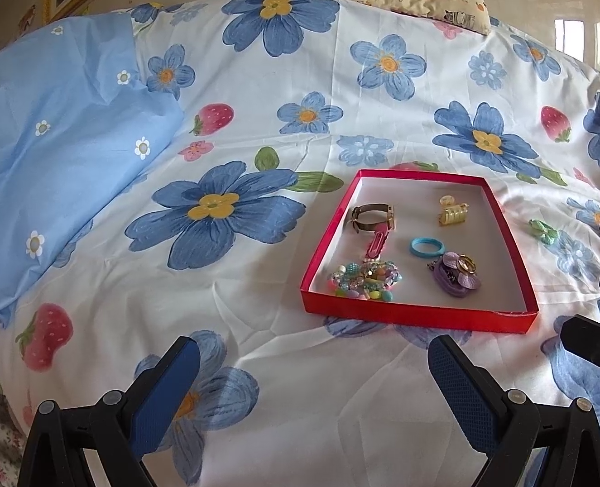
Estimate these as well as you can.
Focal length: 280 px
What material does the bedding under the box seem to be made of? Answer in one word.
Fabric
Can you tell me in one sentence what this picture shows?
A shallow open box holding a few small accessories sits on a flower-and-strawberry-patterned sheet, with dark gripper jaws reaching in from the bottom of the view.
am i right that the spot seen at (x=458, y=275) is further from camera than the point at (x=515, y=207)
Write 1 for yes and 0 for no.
0
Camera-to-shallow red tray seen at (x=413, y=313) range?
20.7 cm.
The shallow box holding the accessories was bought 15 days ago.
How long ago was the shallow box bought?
15 days ago
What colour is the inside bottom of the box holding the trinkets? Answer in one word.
White
